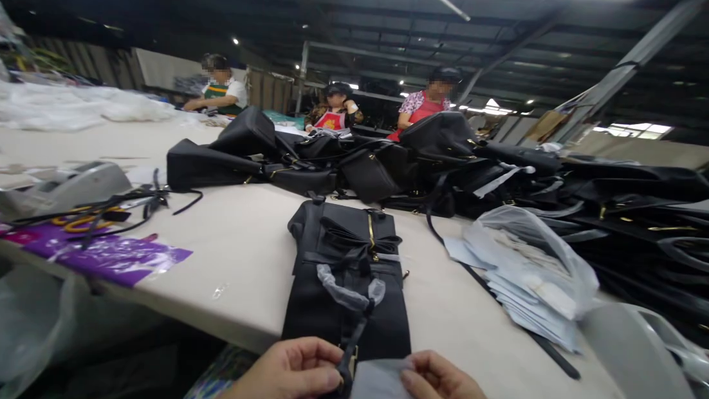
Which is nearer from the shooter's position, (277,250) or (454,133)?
(277,250)

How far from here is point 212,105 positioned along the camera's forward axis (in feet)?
5.210

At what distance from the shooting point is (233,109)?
1.748m

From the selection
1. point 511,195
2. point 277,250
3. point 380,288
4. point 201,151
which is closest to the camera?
point 380,288

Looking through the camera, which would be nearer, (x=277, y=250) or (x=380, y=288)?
(x=380, y=288)

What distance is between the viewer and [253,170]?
675 millimetres

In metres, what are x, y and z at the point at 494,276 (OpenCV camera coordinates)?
(0.317, 0.232, 0.514)

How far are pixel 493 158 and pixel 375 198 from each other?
42.8 centimetres

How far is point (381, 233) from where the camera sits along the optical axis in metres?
0.515

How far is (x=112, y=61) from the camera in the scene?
2297mm

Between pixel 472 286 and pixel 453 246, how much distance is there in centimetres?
14.0

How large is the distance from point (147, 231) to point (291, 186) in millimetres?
393

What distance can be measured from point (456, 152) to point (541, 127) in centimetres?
90.6

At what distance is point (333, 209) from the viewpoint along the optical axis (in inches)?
20.63

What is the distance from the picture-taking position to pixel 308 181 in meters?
0.677

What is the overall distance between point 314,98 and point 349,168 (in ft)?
10.048

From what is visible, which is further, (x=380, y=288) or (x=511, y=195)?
(x=511, y=195)

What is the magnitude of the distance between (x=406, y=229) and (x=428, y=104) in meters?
1.472

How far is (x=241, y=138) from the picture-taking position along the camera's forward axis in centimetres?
67.4

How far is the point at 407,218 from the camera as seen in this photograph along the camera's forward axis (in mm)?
696

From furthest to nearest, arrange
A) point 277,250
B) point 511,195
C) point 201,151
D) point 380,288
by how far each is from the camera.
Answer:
point 511,195, point 201,151, point 277,250, point 380,288

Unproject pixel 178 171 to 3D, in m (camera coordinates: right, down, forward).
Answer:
(-0.509, -0.105, 0.532)

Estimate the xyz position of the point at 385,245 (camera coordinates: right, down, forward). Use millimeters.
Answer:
(64, 133, 462)
